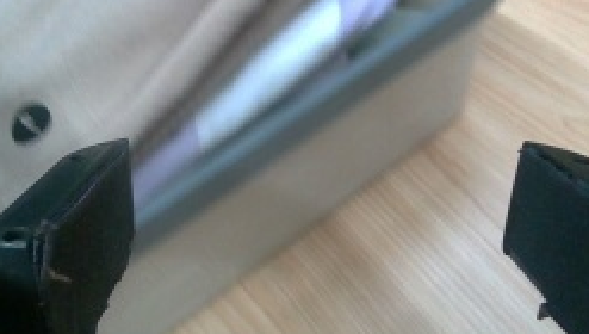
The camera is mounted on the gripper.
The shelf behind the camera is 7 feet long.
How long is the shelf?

The shelf is 7 feet long.

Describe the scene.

A blurry, tilted view shows a pale container with a grey rim on a light wood-grain surface. Inside it are soft-looking beige and pale purple items, one with a dark round spot. Black gripper fingers show at the left and right edges.

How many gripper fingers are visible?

Two gripper fingers.

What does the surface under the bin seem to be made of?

It seems to be made of light wood or a wood-look material.

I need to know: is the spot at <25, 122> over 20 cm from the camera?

No

